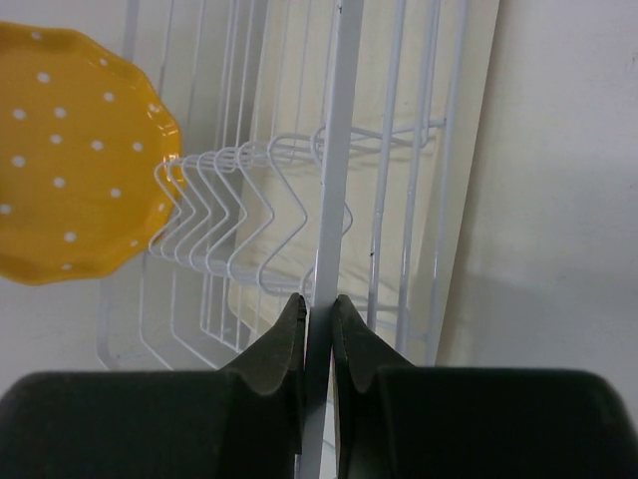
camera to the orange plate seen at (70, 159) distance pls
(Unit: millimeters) 308 millimeters
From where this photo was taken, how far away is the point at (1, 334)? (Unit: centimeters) 45.0 centimeters
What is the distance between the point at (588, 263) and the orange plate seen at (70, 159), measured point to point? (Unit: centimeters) 35.7 centimeters
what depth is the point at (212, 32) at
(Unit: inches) 19.2 inches
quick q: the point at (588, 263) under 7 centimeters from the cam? No
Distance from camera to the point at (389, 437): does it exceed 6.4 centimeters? No
